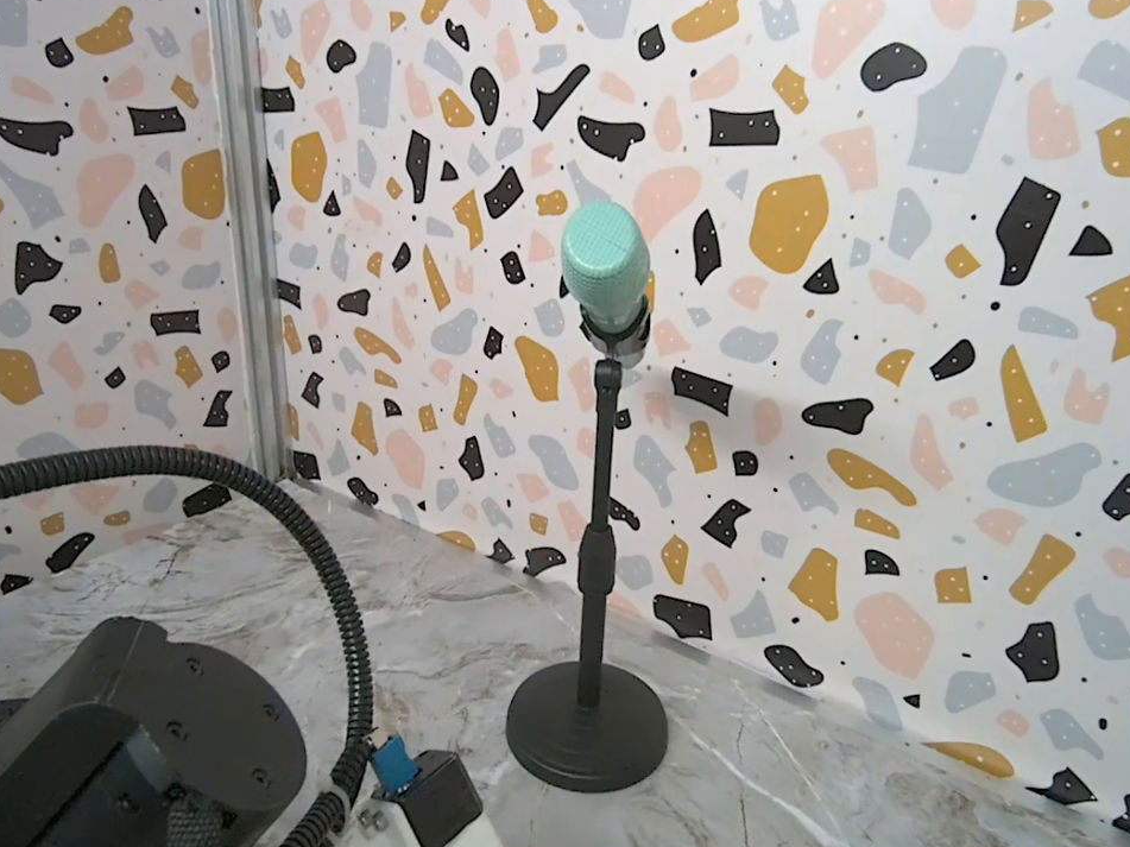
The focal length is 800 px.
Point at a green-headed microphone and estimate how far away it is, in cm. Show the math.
Pixel: (605, 264)
Edges: (565, 282), (651, 276)
Size in the image = √((651 − 565)² + (282 − 276)²) = 86 px
Real size ≈ 4.4 cm
Distance = focal length × real size ÷ size in the image = 800 × 4.4 ÷ 86 = 40.9 cm
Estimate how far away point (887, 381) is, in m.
0.56
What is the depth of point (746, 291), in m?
0.60
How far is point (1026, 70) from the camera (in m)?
0.47
